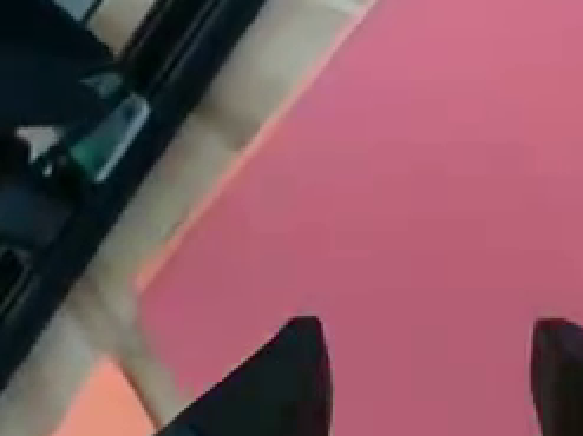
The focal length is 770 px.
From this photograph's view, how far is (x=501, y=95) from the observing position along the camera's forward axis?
11.71 inches

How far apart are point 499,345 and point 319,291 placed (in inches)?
3.53

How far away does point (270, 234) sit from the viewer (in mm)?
356

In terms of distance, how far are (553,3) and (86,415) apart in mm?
294

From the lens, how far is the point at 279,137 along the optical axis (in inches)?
15.05

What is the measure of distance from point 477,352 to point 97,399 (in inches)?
8.42

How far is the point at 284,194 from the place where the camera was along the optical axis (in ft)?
1.187

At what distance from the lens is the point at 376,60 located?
357mm

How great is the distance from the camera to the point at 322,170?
1.149 feet

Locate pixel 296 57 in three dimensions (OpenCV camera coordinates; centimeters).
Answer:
(0.3, -8.3, 40.1)

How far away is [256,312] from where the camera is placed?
34.1 cm

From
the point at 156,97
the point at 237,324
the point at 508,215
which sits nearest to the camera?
the point at 508,215

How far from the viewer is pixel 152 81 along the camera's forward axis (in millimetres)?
458

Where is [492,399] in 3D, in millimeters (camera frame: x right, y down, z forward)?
(67, 60, 248)

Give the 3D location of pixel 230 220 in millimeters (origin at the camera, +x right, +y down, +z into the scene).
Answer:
(-29, 1, 381)

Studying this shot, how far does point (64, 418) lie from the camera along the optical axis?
0.405 metres

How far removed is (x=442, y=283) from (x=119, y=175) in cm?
22.8

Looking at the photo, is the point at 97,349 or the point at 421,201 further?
the point at 97,349

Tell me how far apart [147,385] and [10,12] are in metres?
0.180

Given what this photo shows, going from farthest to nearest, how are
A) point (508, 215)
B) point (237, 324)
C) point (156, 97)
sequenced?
1. point (156, 97)
2. point (237, 324)
3. point (508, 215)

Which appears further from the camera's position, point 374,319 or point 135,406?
point 135,406

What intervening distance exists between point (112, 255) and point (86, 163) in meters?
0.054

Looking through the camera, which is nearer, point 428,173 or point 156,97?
point 428,173
